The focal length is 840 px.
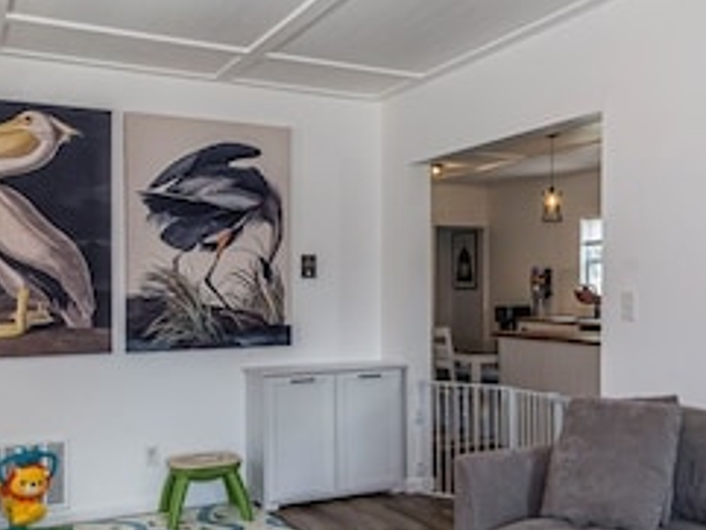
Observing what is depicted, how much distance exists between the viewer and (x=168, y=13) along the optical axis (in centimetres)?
418

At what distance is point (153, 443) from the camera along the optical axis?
5.29 metres

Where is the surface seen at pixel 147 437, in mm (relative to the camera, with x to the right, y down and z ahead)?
(-1210, 1057, 5275)

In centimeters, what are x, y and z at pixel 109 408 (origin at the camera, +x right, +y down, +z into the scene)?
(-141, 86, 519)

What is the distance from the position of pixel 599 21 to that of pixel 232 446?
11.2ft

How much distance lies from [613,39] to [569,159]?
5.00 metres

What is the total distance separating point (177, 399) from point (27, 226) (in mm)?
1330

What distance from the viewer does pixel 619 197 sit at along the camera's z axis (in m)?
3.76

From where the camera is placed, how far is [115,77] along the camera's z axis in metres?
5.25

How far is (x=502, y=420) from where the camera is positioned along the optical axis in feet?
16.3

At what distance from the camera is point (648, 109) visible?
361 centimetres

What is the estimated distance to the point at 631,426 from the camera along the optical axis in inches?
115

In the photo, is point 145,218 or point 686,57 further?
point 145,218

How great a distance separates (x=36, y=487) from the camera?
15.2 ft

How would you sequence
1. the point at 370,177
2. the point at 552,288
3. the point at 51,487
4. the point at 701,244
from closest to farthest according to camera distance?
the point at 701,244, the point at 51,487, the point at 370,177, the point at 552,288

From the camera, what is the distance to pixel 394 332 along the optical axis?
5825 mm

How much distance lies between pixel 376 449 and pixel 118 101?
267cm

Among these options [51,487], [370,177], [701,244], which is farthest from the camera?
[370,177]

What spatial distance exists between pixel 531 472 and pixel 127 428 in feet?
9.59

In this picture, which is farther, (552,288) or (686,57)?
(552,288)

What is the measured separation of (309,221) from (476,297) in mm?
5621

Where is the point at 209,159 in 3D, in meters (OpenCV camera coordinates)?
(-0.86, -0.65, 5.42)

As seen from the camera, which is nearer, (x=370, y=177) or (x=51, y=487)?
(x=51, y=487)
